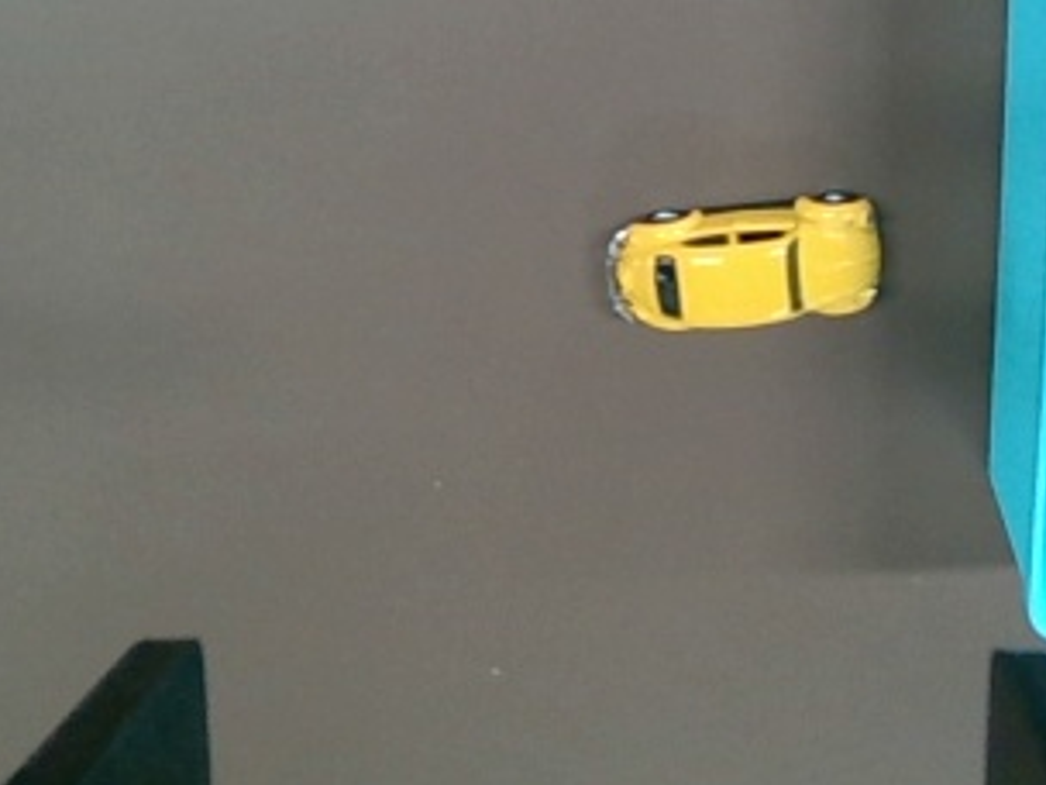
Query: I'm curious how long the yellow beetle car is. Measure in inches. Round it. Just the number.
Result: 4
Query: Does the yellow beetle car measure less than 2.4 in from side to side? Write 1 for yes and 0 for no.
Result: 1
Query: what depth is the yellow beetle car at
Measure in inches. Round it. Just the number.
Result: 20
